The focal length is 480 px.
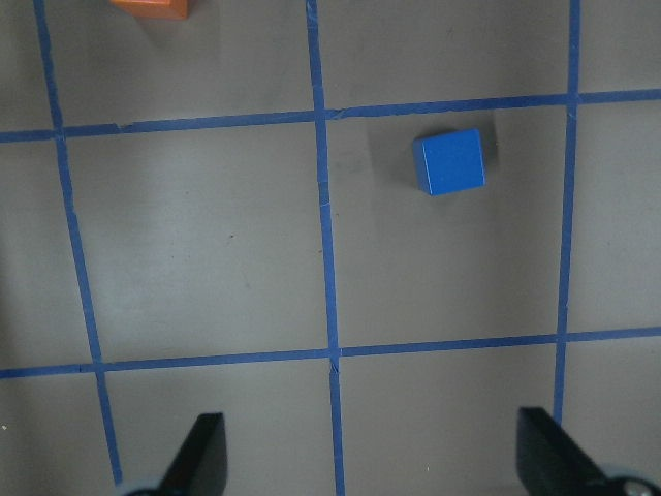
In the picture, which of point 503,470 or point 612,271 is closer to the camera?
point 612,271

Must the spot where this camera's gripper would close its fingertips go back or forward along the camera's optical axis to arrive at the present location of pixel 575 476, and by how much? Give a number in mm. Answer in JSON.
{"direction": "back", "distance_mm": 49}

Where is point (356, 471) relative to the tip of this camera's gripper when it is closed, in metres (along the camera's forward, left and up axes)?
(0.372, -0.012, -0.193)

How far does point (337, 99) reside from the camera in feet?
1.47

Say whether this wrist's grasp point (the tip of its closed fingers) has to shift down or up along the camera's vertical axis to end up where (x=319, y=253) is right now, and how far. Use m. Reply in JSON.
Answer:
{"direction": "up", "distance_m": 0.051}

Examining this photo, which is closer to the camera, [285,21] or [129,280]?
[285,21]

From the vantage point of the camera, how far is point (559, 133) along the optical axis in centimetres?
45.8

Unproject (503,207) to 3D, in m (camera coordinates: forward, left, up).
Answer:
(0.472, -0.165, 0.037)

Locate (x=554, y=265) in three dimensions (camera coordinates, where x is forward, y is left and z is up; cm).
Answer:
(48.5, -22.1, -2.1)

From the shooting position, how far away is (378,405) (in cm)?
51.5

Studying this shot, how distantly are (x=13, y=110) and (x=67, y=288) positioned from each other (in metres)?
0.18

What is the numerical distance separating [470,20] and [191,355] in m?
0.43

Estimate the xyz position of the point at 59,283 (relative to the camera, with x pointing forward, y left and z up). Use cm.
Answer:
(48.1, 28.0, -3.9)

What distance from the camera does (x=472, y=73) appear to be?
0.45 m

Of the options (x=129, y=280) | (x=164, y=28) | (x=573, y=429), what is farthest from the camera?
(x=573, y=429)

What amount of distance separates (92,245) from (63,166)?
8.0 centimetres

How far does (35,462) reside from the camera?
0.52 meters

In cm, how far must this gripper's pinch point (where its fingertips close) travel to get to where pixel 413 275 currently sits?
33.4

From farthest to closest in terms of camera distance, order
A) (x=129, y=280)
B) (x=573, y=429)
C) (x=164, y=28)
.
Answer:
(x=573, y=429), (x=129, y=280), (x=164, y=28)

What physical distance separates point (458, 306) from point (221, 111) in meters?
0.30

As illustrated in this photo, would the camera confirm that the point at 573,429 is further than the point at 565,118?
Yes

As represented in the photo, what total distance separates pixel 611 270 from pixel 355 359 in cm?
27.8

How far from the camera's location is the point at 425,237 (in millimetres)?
477

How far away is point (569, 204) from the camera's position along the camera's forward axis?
18.60 inches

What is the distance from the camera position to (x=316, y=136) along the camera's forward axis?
455 mm

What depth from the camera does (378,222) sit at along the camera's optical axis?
473 mm

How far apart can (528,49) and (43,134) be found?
46.1 centimetres
